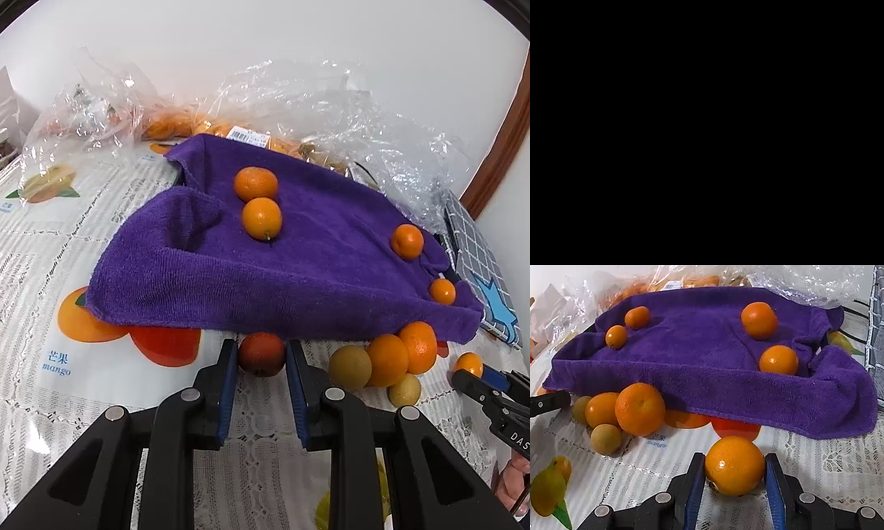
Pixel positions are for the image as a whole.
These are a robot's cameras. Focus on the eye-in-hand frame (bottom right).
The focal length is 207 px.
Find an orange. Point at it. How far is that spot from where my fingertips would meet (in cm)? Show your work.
Where the fingertips would meet: pixel (736, 463), depth ≈ 12.9 cm
Orange: pixel (734, 465), depth ≈ 10.3 cm
Ahead = object depth − fingertip depth = 10.3 − 12.9 = -2.6 cm
Right of the fingertips ≈ -0.1 cm
Down from the fingertips ≈ -0.7 cm
Straight-line distance = √(ahead² + right² + down²) = √((-2.6)² + (-0.1)² + (-0.7)²) = 2.7 cm
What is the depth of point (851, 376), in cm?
12.3
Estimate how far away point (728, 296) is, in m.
0.281
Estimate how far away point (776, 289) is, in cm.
25.3
